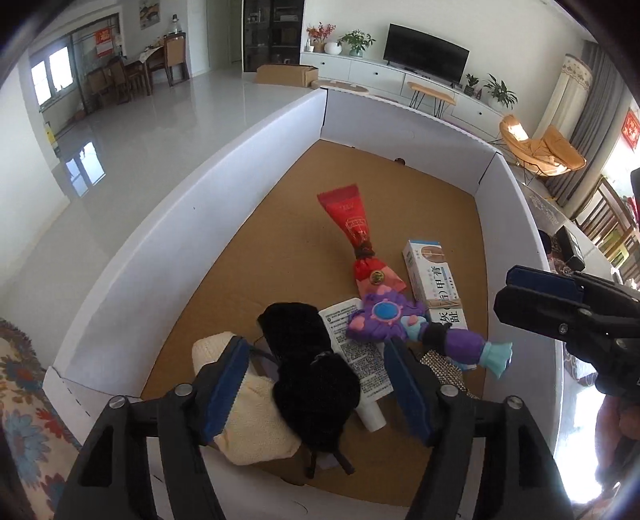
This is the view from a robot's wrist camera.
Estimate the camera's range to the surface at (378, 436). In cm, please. Roughly 16.1 cm from the viewpoint.
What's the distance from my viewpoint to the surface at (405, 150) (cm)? It's about 33.3 cm away.
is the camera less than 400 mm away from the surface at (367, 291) Yes
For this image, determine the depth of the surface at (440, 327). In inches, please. About 6.1 in from the camera.
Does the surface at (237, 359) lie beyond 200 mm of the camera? No
